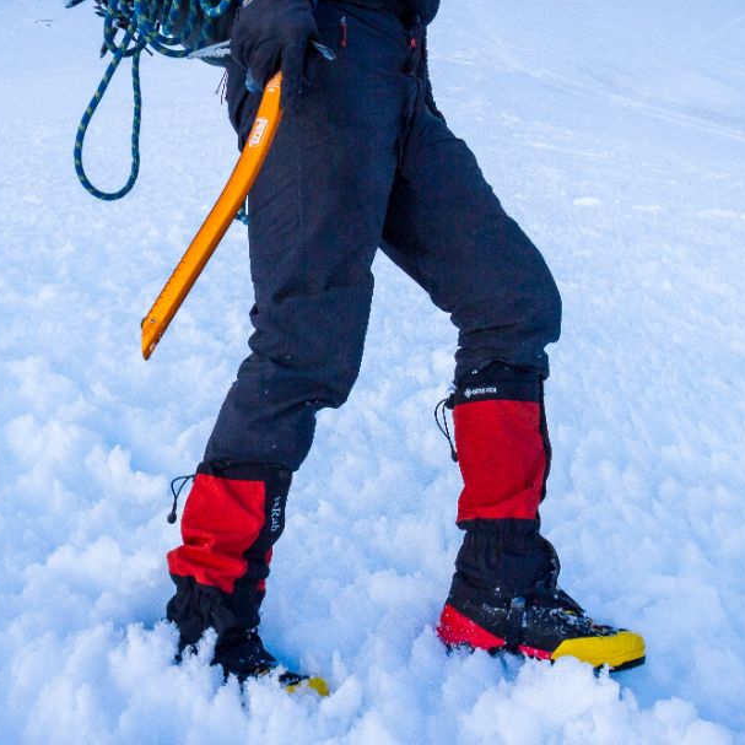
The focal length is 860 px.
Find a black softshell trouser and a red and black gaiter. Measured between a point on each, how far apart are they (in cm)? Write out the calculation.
Black softshell trouser: pixel (340, 228), depth ≈ 125.6 cm
Red and black gaiter: pixel (226, 548), depth ≈ 121.1 cm
Difference in the image plane ≈ 48.1 cm
Depth difference = 125.6 − 121.1 = 4.5 cm
Total distance = √(difference in the image plane² + depth difference²) = √(48.1² + 4.5²) = 48.3 cm
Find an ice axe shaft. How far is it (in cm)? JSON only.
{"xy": [214, 220], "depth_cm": 128.7}
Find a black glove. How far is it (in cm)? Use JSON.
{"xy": [275, 38], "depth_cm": 119.2}
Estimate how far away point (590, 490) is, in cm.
174.2
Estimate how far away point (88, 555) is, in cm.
137.5
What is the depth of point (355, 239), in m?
1.271
